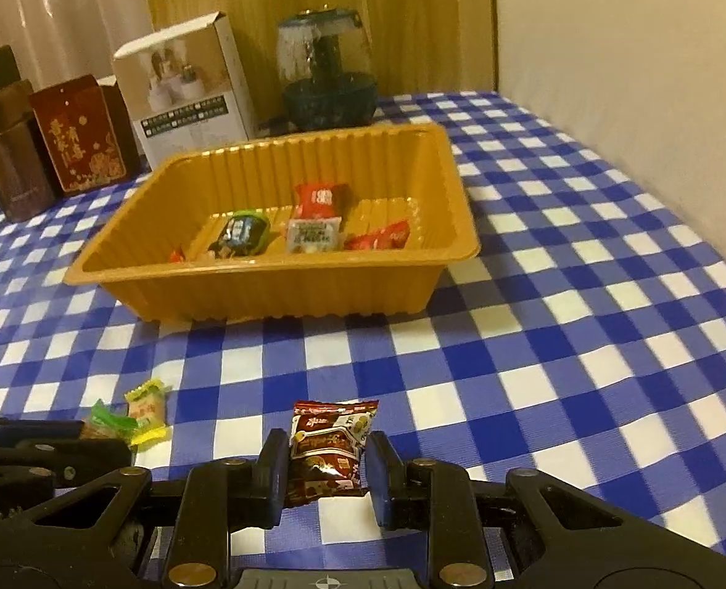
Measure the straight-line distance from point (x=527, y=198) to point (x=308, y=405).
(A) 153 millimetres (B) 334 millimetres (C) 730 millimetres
B
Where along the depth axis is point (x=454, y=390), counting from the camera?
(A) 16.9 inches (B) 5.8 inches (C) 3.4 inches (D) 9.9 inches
D
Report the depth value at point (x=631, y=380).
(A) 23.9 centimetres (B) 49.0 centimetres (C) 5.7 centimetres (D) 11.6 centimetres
A
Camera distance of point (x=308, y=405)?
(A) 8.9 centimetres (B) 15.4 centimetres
B
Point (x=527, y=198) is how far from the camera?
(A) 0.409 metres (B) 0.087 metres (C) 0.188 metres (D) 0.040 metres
A
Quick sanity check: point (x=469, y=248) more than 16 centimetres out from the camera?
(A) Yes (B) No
A
